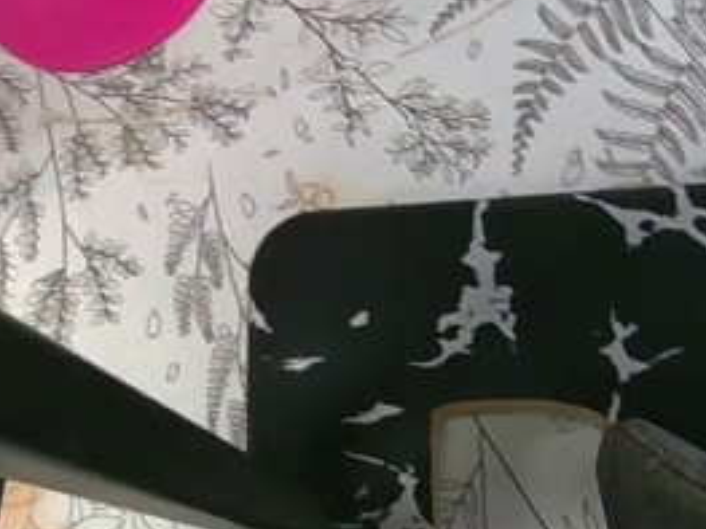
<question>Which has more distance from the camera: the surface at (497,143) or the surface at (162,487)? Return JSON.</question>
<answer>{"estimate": "surface at (497,143)"}</answer>
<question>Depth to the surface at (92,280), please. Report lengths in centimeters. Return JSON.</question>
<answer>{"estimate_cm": 25.9}</answer>
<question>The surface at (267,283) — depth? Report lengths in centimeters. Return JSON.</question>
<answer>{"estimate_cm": 23.4}</answer>
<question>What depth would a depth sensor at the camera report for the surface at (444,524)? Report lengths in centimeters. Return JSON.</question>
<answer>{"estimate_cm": 22.4}</answer>
